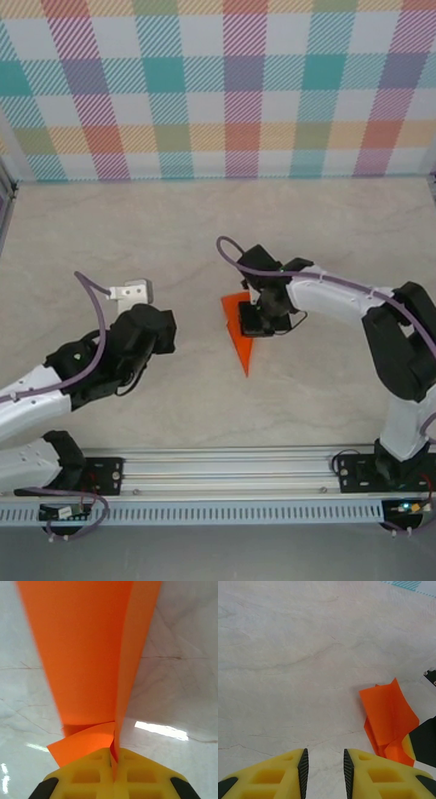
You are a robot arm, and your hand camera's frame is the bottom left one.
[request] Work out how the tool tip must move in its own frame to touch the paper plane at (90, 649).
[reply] Relative to the gripper's fingertips, the paper plane at (90, 649) is positioned 1.4 cm left, 4.8 cm up and 3.8 cm forward.
